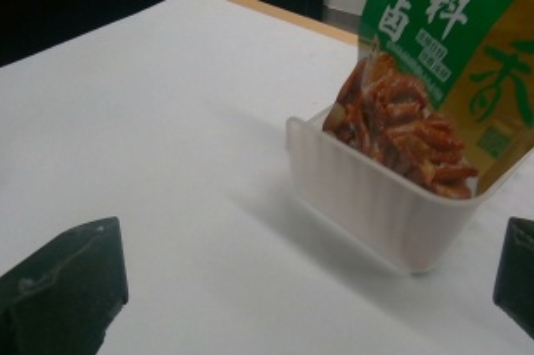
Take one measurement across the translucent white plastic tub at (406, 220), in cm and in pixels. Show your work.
Actual size ~ 12.5 cm
Edge pixels: (289, 158), (461, 229)
Size in the image = sqrt((461 - 289)**2 + (229 - 158)**2) = 186 px
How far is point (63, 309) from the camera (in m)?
0.065
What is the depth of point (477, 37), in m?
0.192
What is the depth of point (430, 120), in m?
0.225
